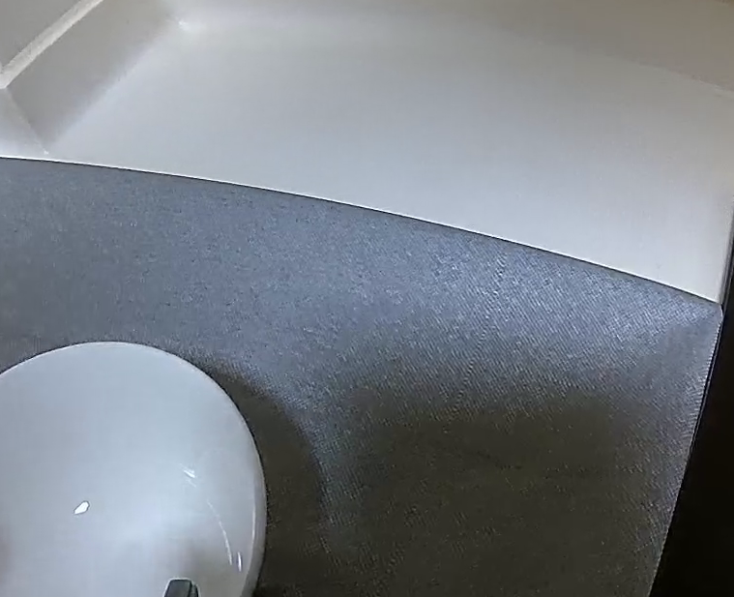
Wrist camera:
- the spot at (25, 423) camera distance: 17.0 centimetres
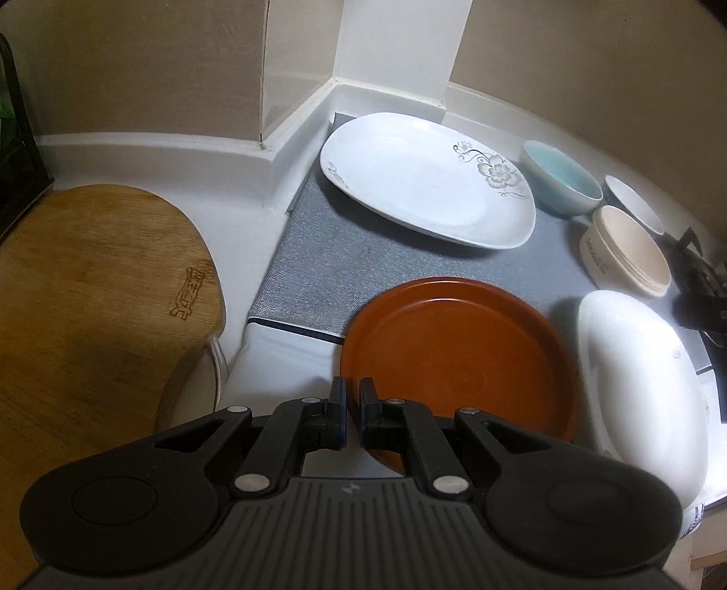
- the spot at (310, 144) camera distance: 33.5 centimetres
